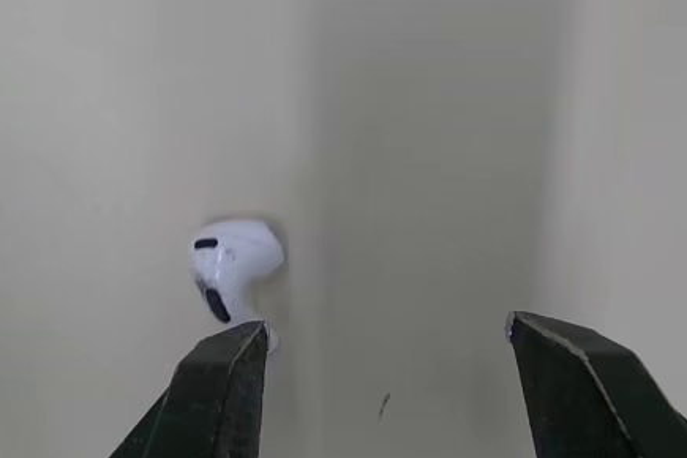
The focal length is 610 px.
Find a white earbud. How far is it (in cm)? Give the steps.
Location: (236, 253)
Opposite edges: (194, 280), (281, 263)
Apparent span = √((281 - 194)² + (280 - 263)²) = 89 px
Physical span ≈ 1.8 cm
Depth = focal length × physical span / apparent span = 610 × 1.8 / 89 = 12.3 cm
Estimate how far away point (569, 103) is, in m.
0.123
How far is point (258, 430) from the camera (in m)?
0.097
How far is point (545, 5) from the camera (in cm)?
11.6
